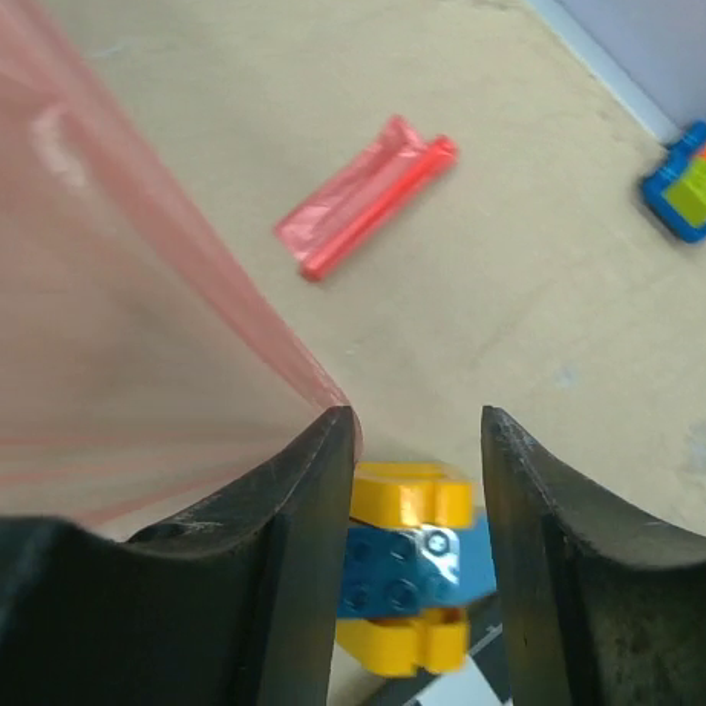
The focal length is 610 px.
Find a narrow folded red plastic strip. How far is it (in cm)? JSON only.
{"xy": [365, 198], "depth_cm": 36.7}
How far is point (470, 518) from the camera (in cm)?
21.5
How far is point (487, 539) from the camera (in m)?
0.25
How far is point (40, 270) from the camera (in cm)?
31.5
